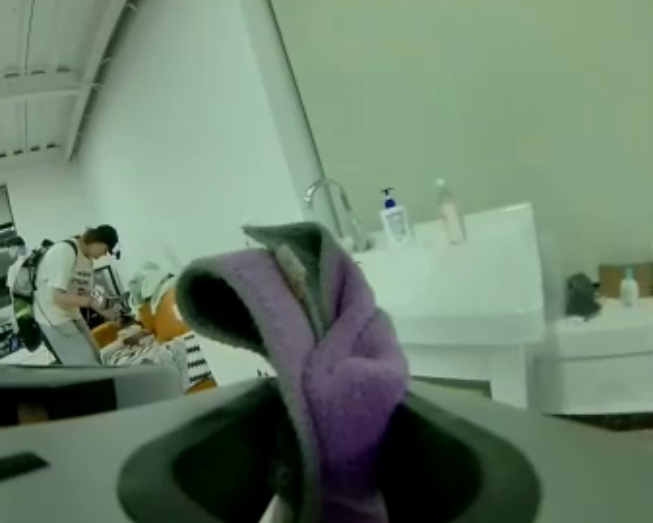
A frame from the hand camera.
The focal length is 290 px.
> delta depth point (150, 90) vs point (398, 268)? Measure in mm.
694 mm
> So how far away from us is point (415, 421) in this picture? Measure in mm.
80 mm
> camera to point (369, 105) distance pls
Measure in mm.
965 mm
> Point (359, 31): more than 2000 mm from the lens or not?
No
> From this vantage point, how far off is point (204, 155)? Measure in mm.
1342 mm
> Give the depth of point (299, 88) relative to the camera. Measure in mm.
1096 mm
